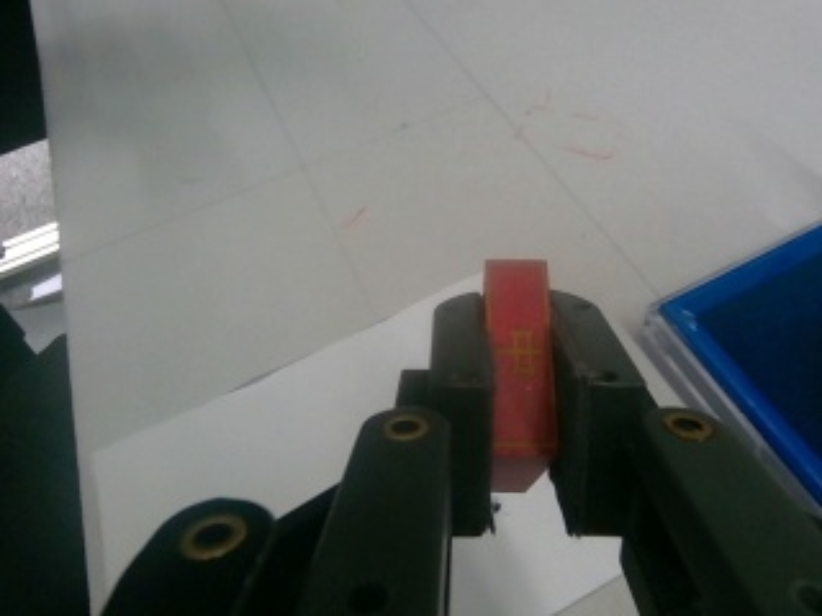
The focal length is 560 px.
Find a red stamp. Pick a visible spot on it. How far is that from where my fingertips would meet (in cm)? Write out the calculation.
Where the fingertips would meet: at (505, 339), depth ≈ 11.2 cm
Red stamp: at (522, 373), depth ≈ 9.0 cm
Ahead = object depth - fingertip depth = 9.0 - 11.2 = -2.2 cm
Right of the fingertips ≈ 0.1 cm
Down from the fingertips ≈ 0.4 cm
Distance = sqrt(ahead^2 + right^2 + down^2) = sqrt((-2.2)^2 + 0.1^2 + 0.4^2) = 2.2 cm
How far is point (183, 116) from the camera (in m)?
0.273
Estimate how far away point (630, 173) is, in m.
0.228
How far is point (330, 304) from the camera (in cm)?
20.6
